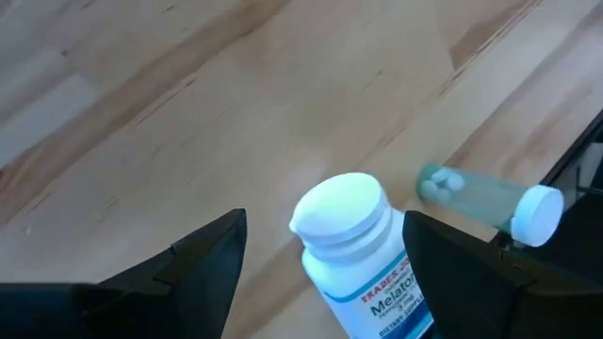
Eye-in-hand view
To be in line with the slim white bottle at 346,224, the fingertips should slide 0.7cm to the right.
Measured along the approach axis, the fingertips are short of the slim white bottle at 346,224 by 1.1cm.
